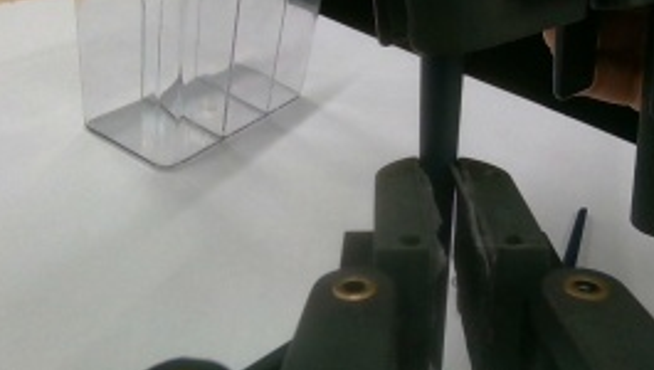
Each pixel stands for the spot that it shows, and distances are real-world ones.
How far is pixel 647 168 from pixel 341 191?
0.534 feet

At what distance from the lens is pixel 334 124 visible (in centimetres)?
34.6

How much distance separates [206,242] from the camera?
0.797 feet

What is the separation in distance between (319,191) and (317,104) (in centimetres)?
9.4

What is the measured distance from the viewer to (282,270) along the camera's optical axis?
0.239m

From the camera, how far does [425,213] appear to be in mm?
73

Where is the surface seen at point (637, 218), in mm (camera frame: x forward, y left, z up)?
(169, -104, -11)

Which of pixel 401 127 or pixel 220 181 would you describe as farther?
pixel 401 127

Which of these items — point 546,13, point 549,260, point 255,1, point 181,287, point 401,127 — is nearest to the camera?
point 549,260

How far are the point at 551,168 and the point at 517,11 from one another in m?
0.302

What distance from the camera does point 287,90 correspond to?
340mm

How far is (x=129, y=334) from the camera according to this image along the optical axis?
201 mm

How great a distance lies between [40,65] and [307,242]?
201 millimetres

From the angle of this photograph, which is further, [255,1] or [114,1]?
[255,1]

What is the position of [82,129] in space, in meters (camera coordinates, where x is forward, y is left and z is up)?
(0.292, 0.125, 0.029)

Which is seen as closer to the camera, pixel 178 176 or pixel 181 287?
pixel 181 287

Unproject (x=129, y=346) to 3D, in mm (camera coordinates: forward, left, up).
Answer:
(197, 68, -56)

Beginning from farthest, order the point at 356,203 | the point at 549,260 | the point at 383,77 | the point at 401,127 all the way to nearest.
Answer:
the point at 383,77 > the point at 401,127 > the point at 356,203 > the point at 549,260

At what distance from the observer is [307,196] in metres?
0.283

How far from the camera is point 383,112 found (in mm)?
374

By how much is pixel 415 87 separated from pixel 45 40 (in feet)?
0.836

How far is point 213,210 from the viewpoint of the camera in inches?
10.25

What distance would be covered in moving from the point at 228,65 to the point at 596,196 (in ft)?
0.813
